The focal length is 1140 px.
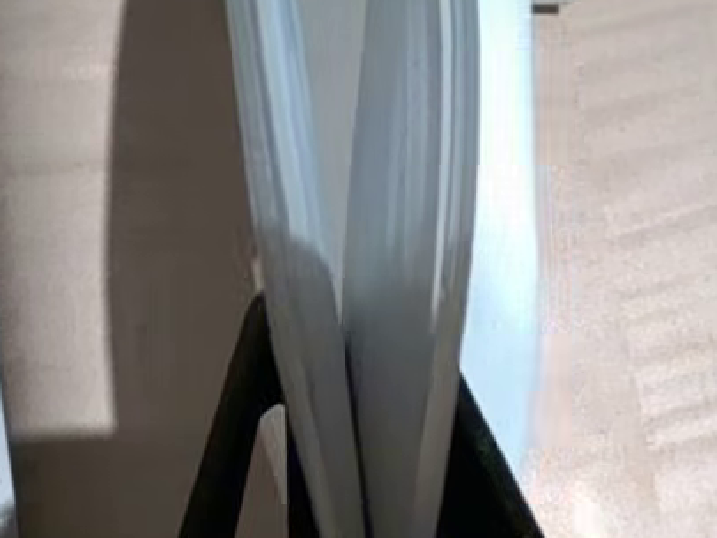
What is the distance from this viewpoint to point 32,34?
0.244 meters

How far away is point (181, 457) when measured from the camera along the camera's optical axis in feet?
0.749

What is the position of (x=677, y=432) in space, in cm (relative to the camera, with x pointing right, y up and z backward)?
(6.8, -3.5, -25.1)

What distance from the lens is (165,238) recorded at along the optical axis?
9.32 inches

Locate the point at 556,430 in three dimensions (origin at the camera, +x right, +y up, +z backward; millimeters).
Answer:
(41, -34, -244)

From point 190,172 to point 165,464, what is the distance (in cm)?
6.1

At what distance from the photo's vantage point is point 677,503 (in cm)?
24.7

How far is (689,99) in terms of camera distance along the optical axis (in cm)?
26.8

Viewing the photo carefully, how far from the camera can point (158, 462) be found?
228 millimetres

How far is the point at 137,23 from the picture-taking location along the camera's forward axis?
245 millimetres

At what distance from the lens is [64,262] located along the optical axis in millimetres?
234

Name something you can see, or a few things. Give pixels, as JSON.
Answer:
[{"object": "bag", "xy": [376, 121]}]
